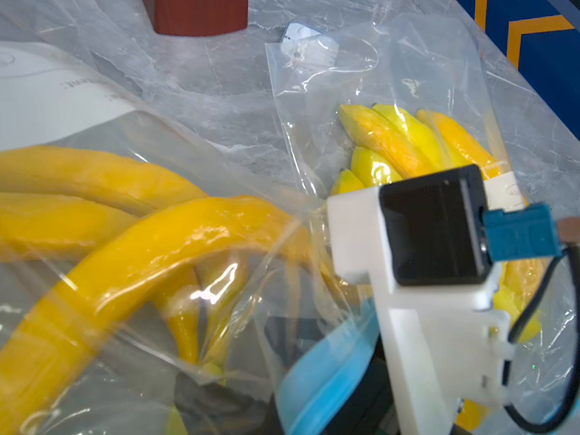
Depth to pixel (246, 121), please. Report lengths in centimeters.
29.4 centimeters

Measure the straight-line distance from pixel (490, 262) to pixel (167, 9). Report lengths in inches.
12.3 inches

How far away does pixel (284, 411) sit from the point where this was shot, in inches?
3.2 inches

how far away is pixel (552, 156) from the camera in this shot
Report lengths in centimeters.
39.5 centimeters

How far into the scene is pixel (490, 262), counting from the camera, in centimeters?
10.4 centimeters

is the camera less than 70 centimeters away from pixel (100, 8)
yep

